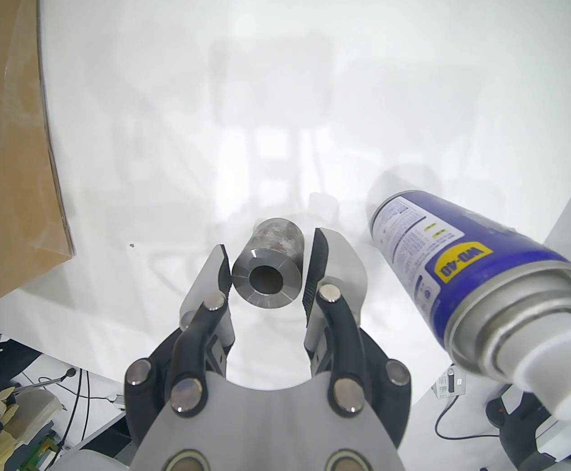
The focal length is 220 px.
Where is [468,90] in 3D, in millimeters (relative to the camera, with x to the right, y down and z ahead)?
(97, -77, 111)

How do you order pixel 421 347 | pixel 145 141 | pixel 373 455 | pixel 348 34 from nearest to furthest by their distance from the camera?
pixel 373 455 → pixel 348 34 → pixel 145 141 → pixel 421 347

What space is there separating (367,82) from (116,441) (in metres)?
0.856

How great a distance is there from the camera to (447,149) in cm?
12.5

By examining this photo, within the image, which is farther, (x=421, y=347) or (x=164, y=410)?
(x=421, y=347)

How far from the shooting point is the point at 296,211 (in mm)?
150

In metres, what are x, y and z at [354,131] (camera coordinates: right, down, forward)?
(0.039, -0.059, 0.127)

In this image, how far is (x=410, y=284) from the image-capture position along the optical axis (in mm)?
93

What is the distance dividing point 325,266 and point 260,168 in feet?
0.262

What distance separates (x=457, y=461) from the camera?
48.96 inches

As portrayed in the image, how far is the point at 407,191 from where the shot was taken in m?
0.134

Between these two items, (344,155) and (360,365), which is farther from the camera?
(344,155)

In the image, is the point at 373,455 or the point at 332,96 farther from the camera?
the point at 332,96

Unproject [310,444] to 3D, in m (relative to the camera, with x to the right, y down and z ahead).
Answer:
(0.006, 0.050, 0.050)

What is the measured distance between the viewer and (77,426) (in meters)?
1.574

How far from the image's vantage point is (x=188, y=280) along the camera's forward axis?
0.186 metres

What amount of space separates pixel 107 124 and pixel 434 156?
213mm

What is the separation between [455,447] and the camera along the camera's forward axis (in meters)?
1.190

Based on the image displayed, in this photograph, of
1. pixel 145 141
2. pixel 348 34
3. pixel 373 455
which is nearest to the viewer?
pixel 373 455

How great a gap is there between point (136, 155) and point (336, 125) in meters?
0.136

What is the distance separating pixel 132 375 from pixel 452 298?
0.344 ft

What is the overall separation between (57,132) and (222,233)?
144 mm

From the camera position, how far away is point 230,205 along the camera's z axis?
0.154 m
